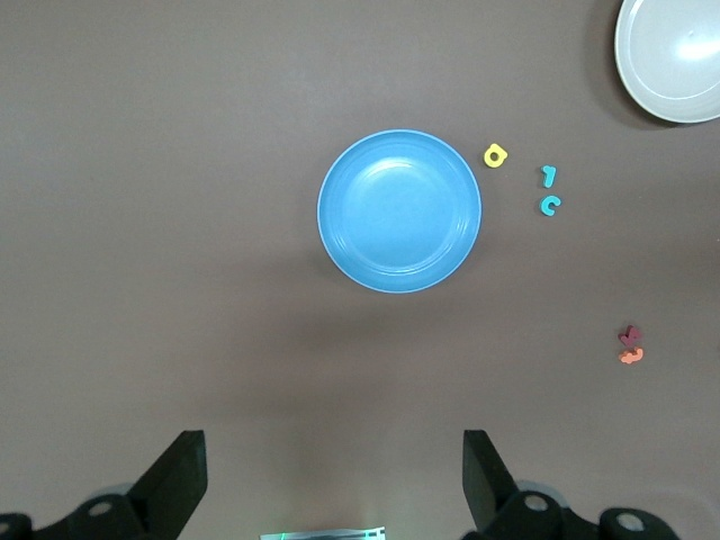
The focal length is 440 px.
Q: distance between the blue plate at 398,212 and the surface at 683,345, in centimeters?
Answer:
about 44.7cm
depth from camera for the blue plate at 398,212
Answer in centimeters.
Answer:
about 54.3cm
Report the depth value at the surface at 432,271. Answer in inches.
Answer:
about 21.9in
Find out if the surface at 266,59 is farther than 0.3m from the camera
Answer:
yep
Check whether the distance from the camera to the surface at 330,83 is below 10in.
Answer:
nope
